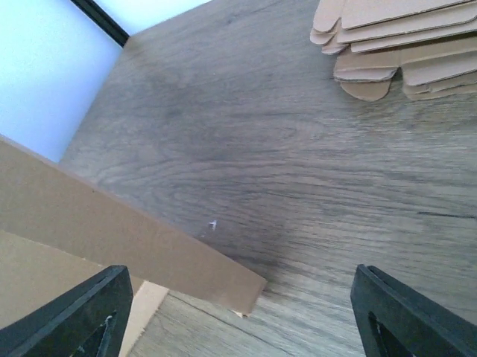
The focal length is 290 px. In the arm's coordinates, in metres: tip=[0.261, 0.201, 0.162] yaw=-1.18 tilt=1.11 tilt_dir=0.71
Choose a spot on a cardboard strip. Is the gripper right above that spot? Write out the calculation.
Cardboard strip: at (52, 208)
Spot straight below the gripper: (358, 328)
Offset right in the picture ≈ -0.071 m
Offset up in the picture ≈ 0.032 m
Picture right, in the arm's axes = (cos(yaw), sin(yaw)) = (cos(-1.18), sin(-1.18)) = (0.381, -0.925)
Picture up, in the arm's axes = (-sin(yaw), cos(yaw)) = (0.925, 0.381)
Move = offset right · picture right + offset up · picture up = -0.071 · (0.381, -0.925) + 0.032 · (0.925, 0.381) = (0.003, 0.078) m
Target = tip + move = (0.261, 0.201) + (0.003, 0.078) = (0.264, 0.279) m
Length of the move = √(0.003² + 0.078²) = 0.078 m
Lined up (within 0.02 m)? 0.078 ≥ 0.02, so no
